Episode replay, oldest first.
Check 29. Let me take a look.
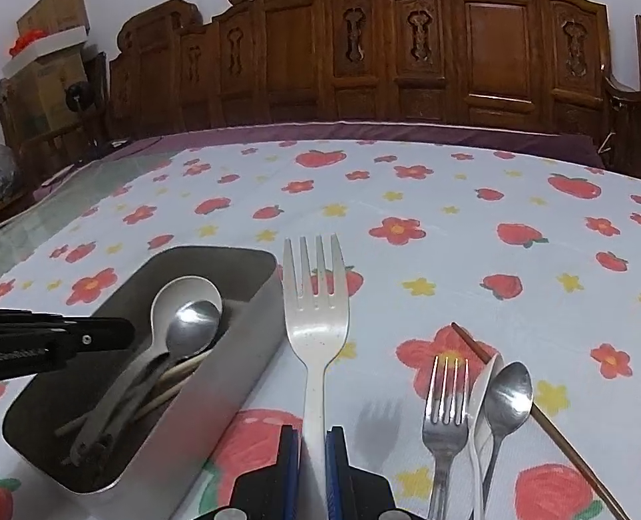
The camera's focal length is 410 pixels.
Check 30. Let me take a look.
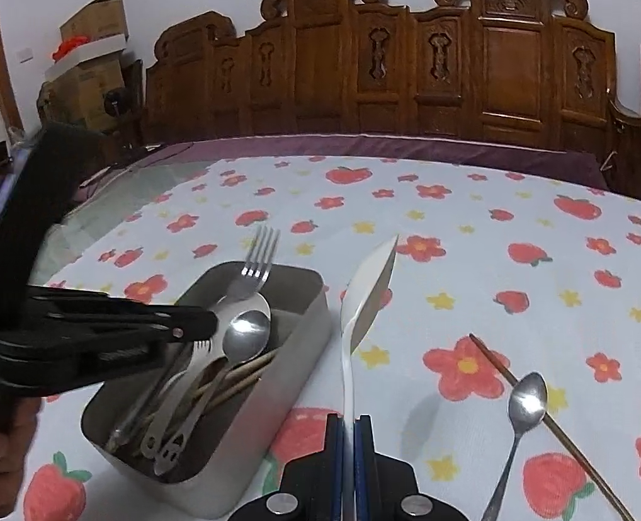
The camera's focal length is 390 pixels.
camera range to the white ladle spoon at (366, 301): 6 inches
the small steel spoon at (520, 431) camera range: 9 inches
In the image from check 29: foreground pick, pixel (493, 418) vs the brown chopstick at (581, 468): the brown chopstick at (581, 468)
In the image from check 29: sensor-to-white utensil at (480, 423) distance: 8 inches
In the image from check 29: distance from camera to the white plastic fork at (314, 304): 6 inches
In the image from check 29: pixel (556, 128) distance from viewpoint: 41 inches
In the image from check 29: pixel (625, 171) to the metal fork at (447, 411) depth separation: 18 inches
